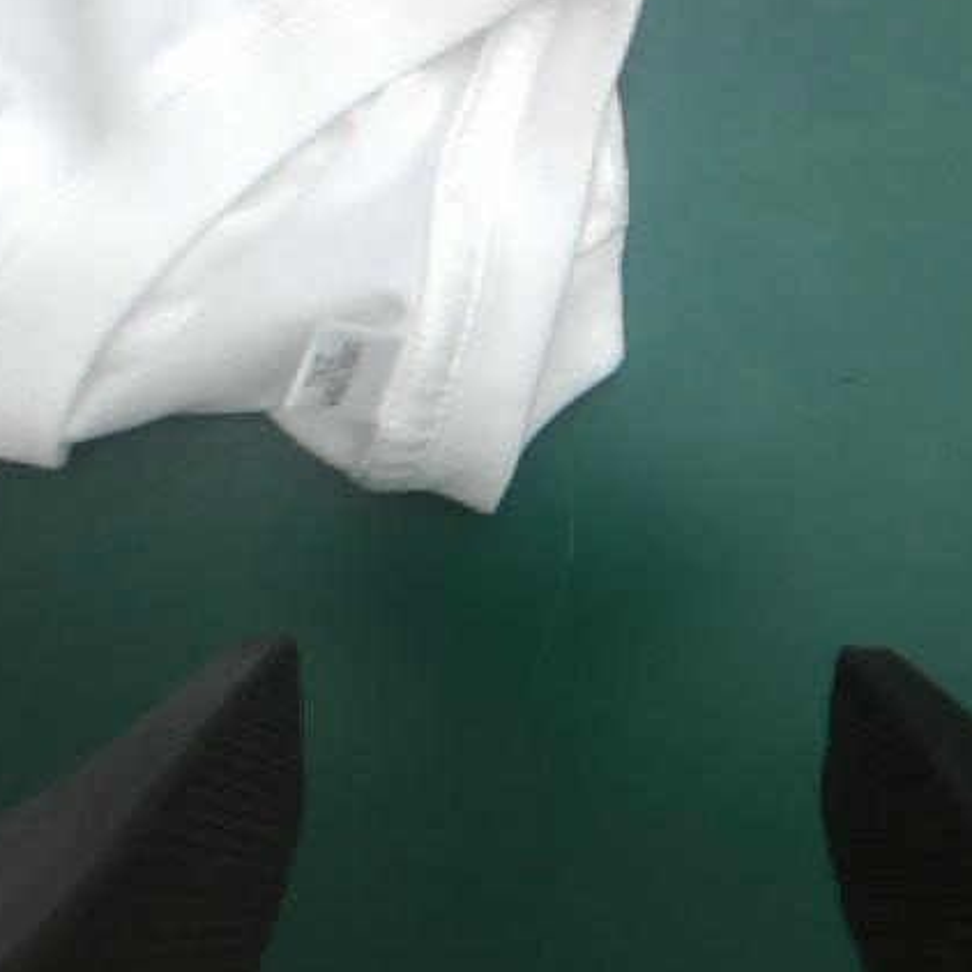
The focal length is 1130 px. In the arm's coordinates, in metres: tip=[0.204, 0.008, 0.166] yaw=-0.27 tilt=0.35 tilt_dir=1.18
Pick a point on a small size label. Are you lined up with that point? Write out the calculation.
Small size label: pixel (342, 376)
Where the gripper would land: (537, 586)
Offset right in the image: about -0.033 m
Offset up in the image: about 0.039 m
Image right, in the arm's axes = (cos(yaw), sin(yaw)) = (cos(-0.27), sin(-0.27)) = (0.964, -0.267)
Image up, in the arm's axes = (-sin(yaw), cos(yaw)) = (0.267, 0.964)
Move = offset right * image right + offset up * image up = -0.033 * (0.964, -0.267) + 0.039 * (0.267, 0.964) = (-0.021, 0.046) m
New position = tip + move = (0.204, 0.008) + (-0.021, 0.046) = (0.183, 0.054) m
Distance to move = sqrt((-0.021)^2 + 0.046^2) = 0.051 m
Lined up (within 0.02 m)? 0.051 >= 0.02, so no
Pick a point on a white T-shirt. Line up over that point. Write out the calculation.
White T-shirt: pixel (295, 173)
Where the gripper would land: (537, 586)
Offset right in the image: about -0.046 m
Offset up in the image: about 0.076 m
Image right, in the arm's axes = (cos(yaw), sin(yaw)) = (cos(-0.27), sin(-0.27)) = (0.964, -0.267)
Image up, in the arm's axes = (-sin(yaw), cos(yaw)) = (0.267, 0.964)
Move = offset right * image right + offset up * image up = -0.046 * (0.964, -0.267) + 0.076 * (0.267, 0.964) = (-0.024, 0.086) m
New position = tip + move = (0.204, 0.008) + (-0.024, 0.086) = (0.180, 0.094) m
Distance to move = sqrt((-0.024)^2 + 0.086^2) = 0.089 m
Lined up before moving (within 0.02 m)? 0.089 >= 0.02, so no
